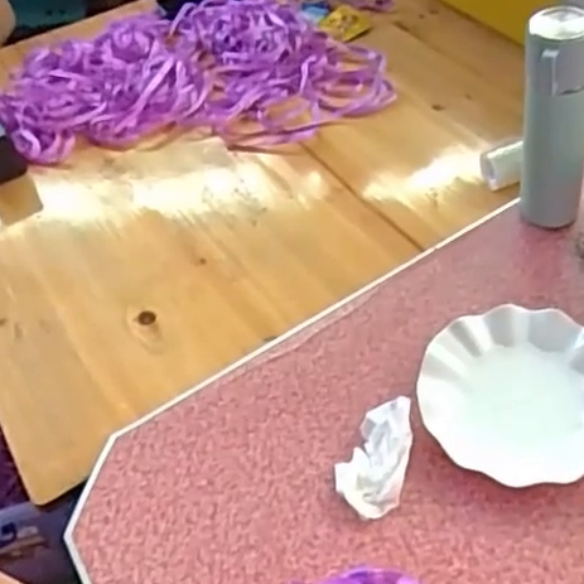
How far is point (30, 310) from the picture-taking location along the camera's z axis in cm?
92.5

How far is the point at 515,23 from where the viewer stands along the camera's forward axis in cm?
119.6

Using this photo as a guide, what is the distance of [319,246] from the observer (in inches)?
36.89

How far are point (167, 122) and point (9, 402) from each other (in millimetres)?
463

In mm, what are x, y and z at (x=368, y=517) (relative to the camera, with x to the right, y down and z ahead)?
(67, 184, 674)

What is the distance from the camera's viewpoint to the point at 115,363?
0.851 m

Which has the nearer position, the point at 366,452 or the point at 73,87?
the point at 366,452

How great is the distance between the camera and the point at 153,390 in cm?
83.9

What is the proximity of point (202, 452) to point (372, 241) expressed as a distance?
0.320 m

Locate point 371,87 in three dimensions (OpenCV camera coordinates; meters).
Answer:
(0.117, -0.299, 1.126)

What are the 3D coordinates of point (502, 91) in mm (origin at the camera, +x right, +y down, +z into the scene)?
(290, -276, 1042)

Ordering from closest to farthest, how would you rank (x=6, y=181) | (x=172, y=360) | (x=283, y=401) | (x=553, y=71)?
(x=553, y=71), (x=283, y=401), (x=172, y=360), (x=6, y=181)

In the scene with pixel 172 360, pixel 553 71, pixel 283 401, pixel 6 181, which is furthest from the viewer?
pixel 6 181

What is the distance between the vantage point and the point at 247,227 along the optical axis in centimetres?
98.7

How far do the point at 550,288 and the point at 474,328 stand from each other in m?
0.108

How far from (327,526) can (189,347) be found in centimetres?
28.4

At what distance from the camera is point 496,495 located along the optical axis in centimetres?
66.3

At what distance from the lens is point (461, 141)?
104.4 centimetres

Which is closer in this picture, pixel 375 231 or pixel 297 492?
pixel 297 492

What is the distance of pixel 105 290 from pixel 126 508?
30.4 cm

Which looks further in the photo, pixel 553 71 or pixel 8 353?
pixel 8 353

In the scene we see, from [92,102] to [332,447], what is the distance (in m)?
0.685

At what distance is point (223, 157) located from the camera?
3.589ft
